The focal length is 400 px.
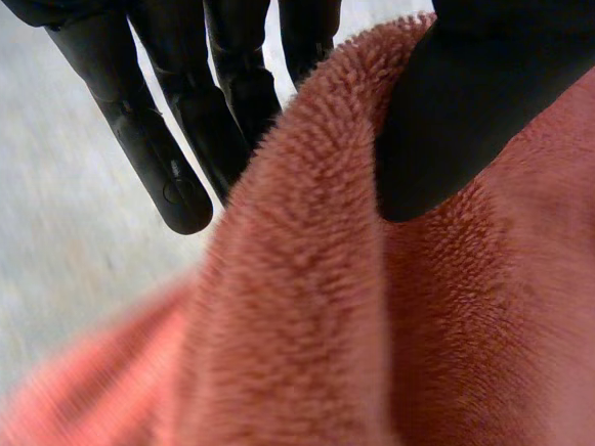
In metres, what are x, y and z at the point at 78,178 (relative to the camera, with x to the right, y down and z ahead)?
(-0.348, -0.071, 0.633)

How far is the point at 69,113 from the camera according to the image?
2.150 feet

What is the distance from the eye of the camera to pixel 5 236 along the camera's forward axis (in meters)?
0.608

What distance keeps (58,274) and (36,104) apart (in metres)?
0.288

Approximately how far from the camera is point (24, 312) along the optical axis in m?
0.581

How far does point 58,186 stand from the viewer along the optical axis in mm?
630

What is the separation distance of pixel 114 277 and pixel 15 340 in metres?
0.157

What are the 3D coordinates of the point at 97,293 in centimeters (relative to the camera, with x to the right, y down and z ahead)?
(-29.9, 10.5, 59.5)

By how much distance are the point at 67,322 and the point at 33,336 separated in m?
0.051

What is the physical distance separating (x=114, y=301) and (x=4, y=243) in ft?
0.638

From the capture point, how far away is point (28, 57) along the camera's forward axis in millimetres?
672

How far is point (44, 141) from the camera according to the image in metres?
0.644

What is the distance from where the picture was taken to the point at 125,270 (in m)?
0.609

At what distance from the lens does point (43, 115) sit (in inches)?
25.70

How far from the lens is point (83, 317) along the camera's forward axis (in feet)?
1.908

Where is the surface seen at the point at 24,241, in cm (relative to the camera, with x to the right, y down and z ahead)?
(-41.9, 2.9, 60.8)
